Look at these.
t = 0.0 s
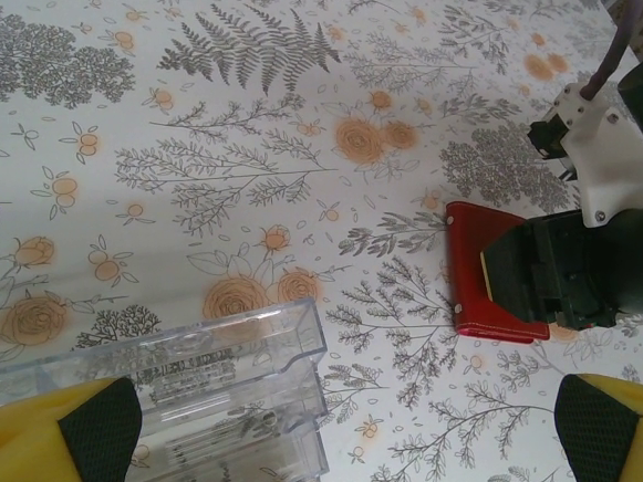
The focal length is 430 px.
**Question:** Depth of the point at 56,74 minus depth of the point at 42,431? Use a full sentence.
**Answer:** The depth of the point at 56,74 exceeds that of the point at 42,431 by 8.9 in.

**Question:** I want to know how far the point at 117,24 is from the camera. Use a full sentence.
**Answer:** The point at 117,24 is at a depth of 13.0 in.

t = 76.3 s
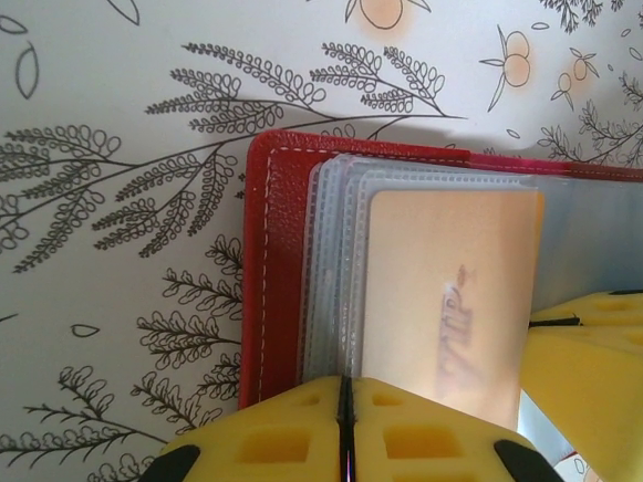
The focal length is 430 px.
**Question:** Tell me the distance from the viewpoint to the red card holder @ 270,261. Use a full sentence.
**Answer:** In camera coordinates, the red card holder @ 270,261 has a depth of 3.3 in.

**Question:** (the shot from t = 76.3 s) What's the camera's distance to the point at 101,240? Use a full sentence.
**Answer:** Seen from the camera, the point at 101,240 lies at a depth of 3.0 in.

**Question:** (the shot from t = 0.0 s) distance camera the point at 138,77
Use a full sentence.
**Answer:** The distance between the lens and the point at 138,77 is 12.4 in.

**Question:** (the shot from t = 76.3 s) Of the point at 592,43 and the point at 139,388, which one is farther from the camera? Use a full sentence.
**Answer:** Seen from the camera, of the point at 139,388 and the point at 592,43 the further one is the point at 592,43.

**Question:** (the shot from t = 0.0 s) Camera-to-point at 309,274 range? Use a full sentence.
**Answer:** Relative to the camera, the point at 309,274 sits at a depth of 11.5 in.

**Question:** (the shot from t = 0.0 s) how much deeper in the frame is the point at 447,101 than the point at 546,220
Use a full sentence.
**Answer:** The depth of the point at 447,101 exceeds that of the point at 546,220 by 7.4 in.

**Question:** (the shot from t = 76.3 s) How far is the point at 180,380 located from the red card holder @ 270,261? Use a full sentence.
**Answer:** The real-world distance between the point at 180,380 and the red card holder @ 270,261 is approximately 1.2 in.

